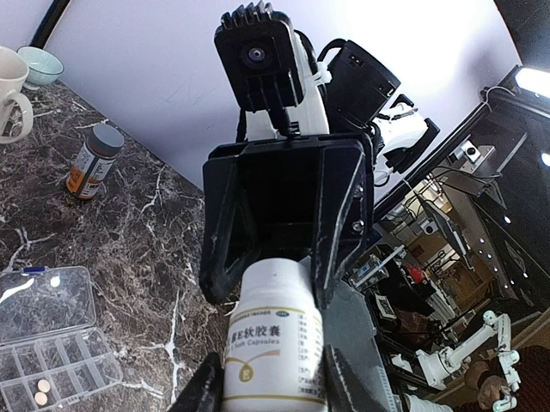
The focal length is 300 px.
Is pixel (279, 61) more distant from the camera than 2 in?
Yes
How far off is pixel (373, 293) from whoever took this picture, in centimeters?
Around 302.6 cm.
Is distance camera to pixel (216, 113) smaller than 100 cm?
Yes
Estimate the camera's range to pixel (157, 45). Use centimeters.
The depth is 57.6 cm.
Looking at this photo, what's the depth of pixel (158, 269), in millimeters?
I'd say 412 mm.
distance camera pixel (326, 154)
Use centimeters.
I'd say 14.4 cm.
